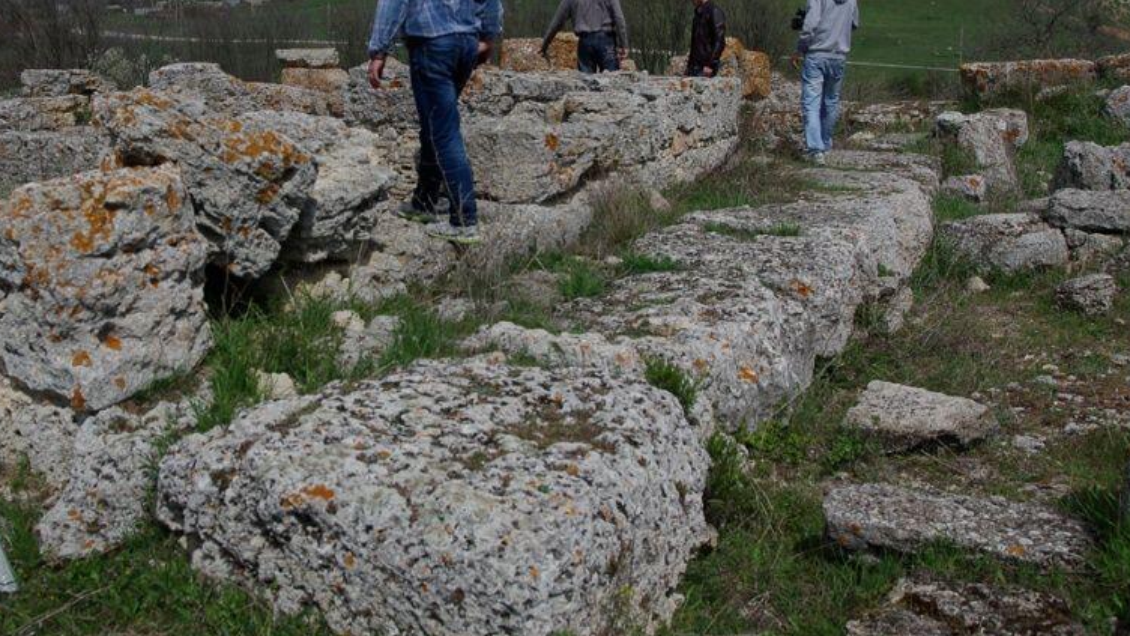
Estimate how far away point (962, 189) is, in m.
8.36
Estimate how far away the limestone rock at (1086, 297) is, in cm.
590.0
